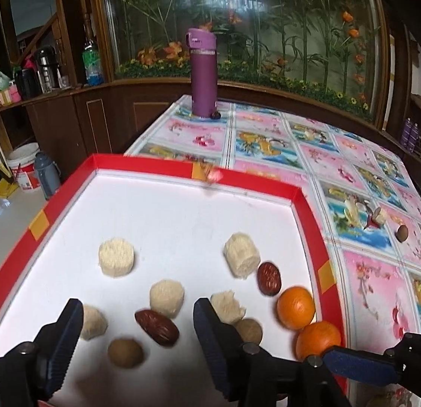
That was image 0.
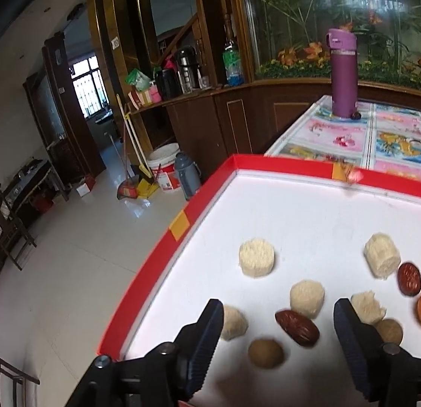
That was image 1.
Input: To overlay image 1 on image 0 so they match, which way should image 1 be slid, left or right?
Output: left
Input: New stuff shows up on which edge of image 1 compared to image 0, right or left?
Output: left
